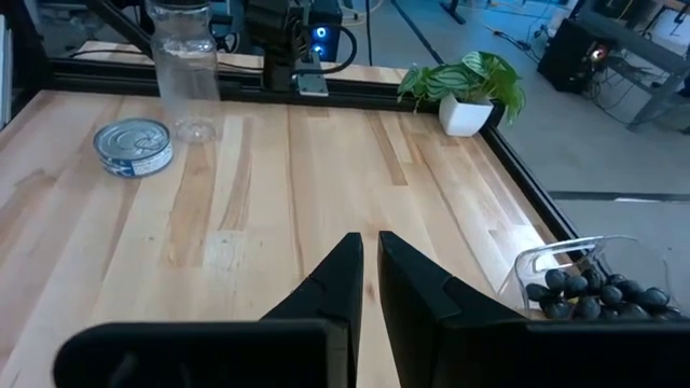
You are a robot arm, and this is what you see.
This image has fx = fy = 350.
Between pixel (252,91) and pixel (532,35), the one lying at greater depth is pixel (532,35).
Out of pixel (371,44) and pixel (27,138), closest to the camera is pixel (27,138).
From the camera's viewpoint, the closer of pixel (191,108) and pixel (589,226) is pixel (191,108).
The distance between the lens and pixel (252,19) is 51.3 cm.
Pixel (191,108) and pixel (252,91) are 14.5 cm apart.
